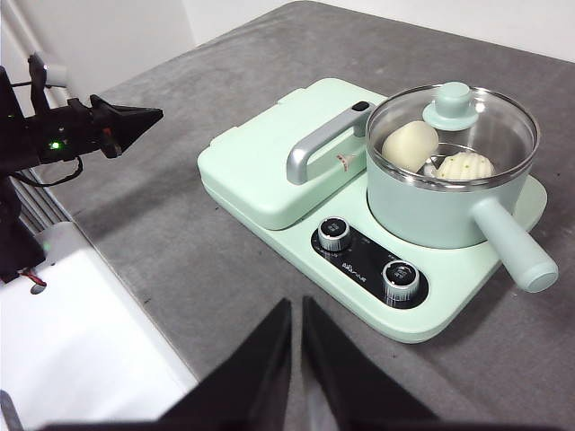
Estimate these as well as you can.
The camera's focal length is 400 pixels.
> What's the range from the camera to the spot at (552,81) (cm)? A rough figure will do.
I'd estimate 67 cm.
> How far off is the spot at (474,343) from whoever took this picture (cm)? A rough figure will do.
It's about 39 cm away.
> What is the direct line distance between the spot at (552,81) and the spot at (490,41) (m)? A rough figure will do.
My estimate is 0.17 m.
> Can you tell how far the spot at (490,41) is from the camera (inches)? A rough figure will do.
31 in from the camera.
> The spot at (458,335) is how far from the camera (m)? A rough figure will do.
0.40 m, roughly.
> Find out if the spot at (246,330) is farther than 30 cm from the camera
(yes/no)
Yes.
